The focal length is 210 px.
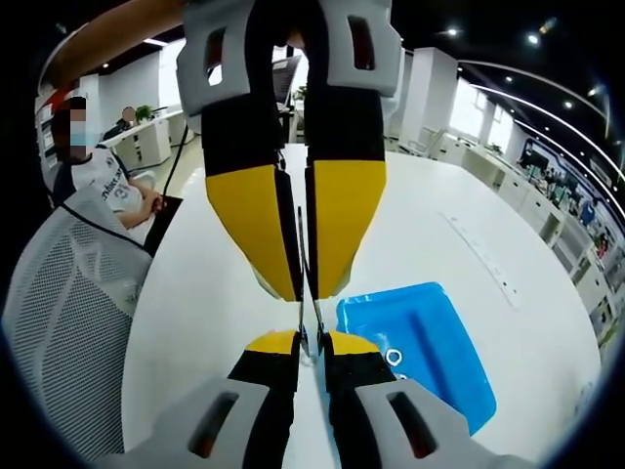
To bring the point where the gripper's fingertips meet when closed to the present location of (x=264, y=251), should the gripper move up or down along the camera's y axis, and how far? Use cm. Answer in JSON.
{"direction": "up", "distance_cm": 5.8}

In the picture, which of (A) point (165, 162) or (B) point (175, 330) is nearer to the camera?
(B) point (175, 330)

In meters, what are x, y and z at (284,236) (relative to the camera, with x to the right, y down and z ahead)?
(-0.009, -0.001, 0.061)

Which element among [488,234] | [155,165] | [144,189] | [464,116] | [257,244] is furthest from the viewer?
[464,116]

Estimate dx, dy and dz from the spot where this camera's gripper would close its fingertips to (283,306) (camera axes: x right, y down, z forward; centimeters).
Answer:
(-3.8, 1.4, 9.6)

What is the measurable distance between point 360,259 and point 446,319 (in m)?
0.15

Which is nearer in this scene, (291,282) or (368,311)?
(291,282)

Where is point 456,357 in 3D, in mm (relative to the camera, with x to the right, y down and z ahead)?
(144, 120, 147)

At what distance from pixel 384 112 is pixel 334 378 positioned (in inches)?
3.66

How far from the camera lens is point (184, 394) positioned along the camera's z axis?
0.408ft

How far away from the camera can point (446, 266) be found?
29.2 cm

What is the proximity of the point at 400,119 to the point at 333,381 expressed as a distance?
4.84 meters

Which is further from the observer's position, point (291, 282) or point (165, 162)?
point (165, 162)

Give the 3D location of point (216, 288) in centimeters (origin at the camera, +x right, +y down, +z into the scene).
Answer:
(-11.9, 6.0, 22.7)

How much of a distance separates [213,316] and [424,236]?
36.0 cm

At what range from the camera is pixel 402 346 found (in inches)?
7.39

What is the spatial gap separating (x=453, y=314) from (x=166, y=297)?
0.33 metres

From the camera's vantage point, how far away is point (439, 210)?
434mm

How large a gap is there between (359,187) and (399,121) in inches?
189.37

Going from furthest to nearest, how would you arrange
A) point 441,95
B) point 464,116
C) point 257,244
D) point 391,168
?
point 464,116, point 441,95, point 391,168, point 257,244

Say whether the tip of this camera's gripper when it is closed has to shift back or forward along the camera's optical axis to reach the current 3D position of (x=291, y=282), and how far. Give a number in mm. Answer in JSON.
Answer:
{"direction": "back", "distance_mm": 58}

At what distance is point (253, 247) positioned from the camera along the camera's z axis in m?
0.06

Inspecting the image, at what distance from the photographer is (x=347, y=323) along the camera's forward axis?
15.9 cm

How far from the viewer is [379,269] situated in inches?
10.95

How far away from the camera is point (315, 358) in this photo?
0.585ft

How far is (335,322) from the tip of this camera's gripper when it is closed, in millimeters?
93

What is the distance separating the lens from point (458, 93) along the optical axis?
283.3 cm
